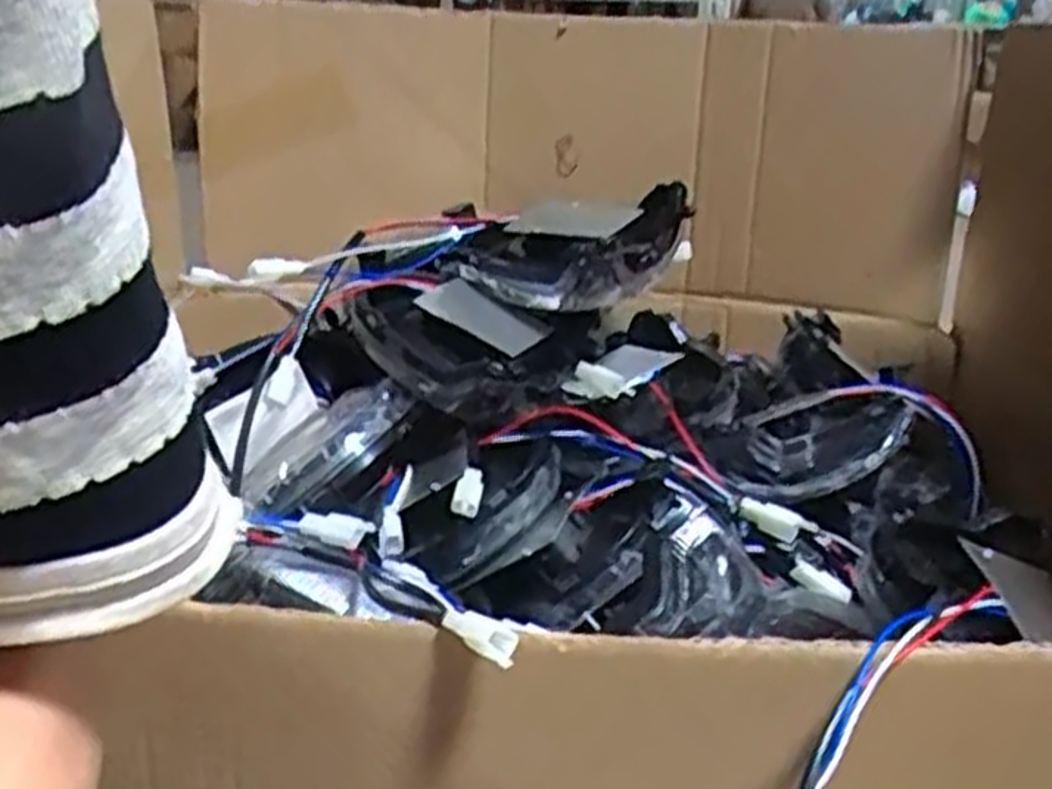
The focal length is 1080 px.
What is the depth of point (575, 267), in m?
0.66
